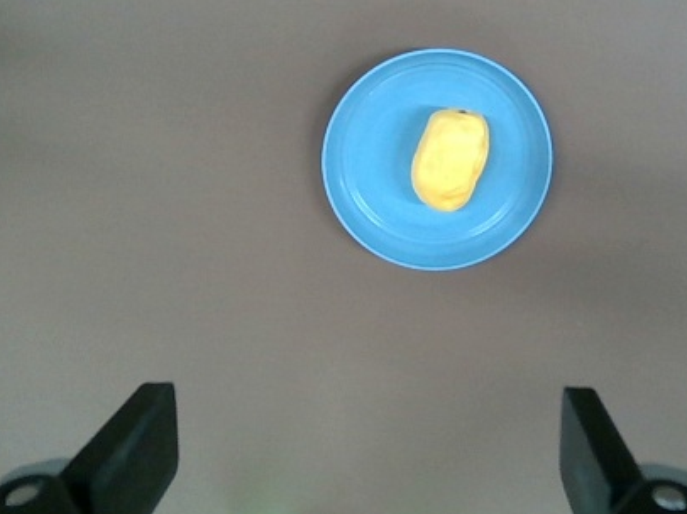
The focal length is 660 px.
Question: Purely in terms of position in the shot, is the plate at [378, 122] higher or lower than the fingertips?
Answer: higher

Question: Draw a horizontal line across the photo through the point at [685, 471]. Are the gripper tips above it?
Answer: yes

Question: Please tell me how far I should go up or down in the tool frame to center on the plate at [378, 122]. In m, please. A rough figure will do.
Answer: 0.05m up

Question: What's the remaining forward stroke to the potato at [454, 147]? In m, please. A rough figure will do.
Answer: approx. 0.38m

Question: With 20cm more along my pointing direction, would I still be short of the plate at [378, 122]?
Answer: yes

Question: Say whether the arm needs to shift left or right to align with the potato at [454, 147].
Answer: right

